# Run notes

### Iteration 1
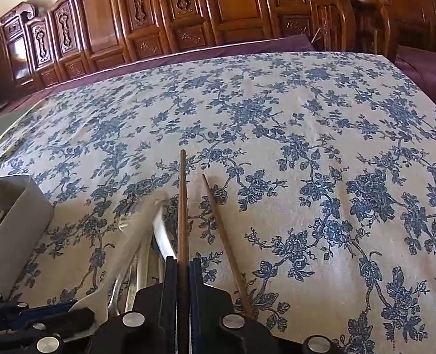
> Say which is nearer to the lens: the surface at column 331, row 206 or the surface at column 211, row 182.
the surface at column 331, row 206
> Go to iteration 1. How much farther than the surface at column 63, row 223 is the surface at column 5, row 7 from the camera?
90.7cm
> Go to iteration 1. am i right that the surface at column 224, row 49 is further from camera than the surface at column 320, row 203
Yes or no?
yes

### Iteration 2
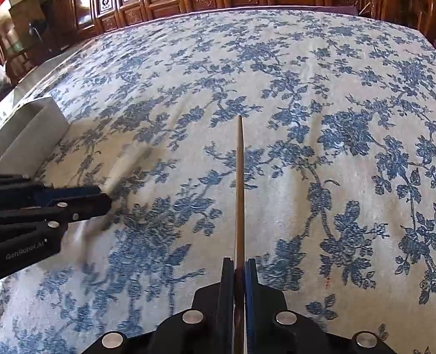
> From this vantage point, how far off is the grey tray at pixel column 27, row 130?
25.3cm
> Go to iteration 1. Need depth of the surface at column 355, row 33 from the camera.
57.1cm
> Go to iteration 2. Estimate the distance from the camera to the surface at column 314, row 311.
11.9cm
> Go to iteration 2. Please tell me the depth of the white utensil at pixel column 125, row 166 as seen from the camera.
23.2cm
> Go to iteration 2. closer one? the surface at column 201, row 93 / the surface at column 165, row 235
the surface at column 165, row 235
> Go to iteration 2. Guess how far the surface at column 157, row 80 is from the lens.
34.5cm
